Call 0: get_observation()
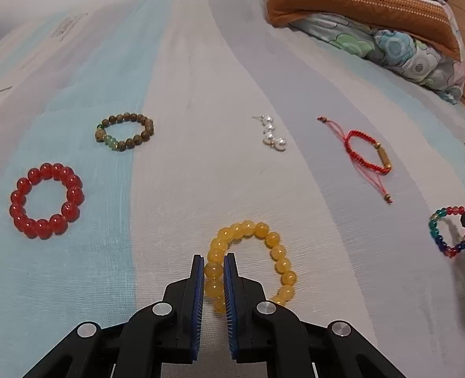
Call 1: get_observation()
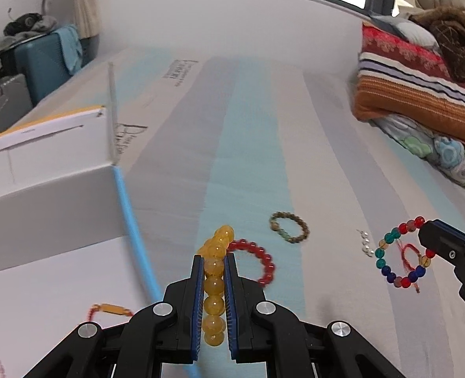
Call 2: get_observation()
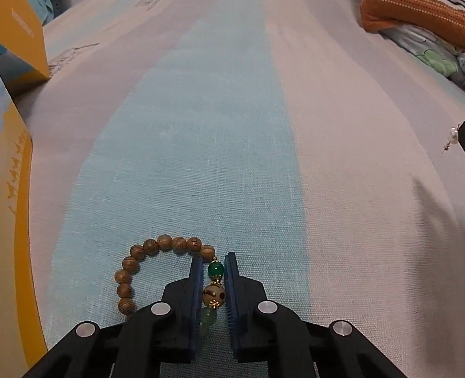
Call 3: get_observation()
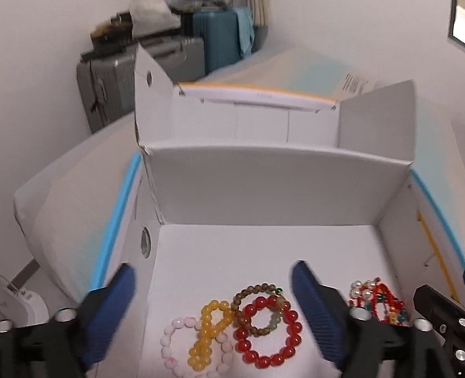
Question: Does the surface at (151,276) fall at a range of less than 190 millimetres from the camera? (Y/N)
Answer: N

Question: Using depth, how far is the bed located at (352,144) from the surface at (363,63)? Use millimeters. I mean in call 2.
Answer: 274 millimetres

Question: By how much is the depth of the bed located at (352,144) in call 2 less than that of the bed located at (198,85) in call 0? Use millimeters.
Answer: 119 millimetres

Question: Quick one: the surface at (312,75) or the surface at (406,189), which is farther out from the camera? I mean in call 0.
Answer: the surface at (312,75)

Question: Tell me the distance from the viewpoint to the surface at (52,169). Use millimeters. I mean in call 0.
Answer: 167 millimetres

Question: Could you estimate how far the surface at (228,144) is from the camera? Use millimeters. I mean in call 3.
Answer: 239 millimetres

